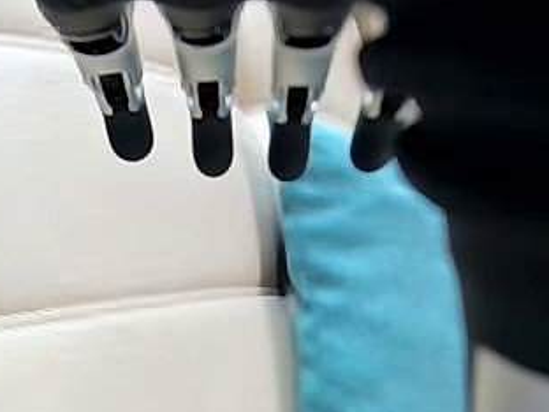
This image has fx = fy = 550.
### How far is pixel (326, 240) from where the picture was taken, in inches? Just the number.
17.1

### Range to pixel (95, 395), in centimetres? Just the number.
33.5

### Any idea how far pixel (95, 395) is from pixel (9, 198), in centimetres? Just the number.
13.3

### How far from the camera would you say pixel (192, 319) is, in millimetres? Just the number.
396

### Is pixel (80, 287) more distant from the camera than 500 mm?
No.

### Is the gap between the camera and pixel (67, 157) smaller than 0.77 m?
Yes.

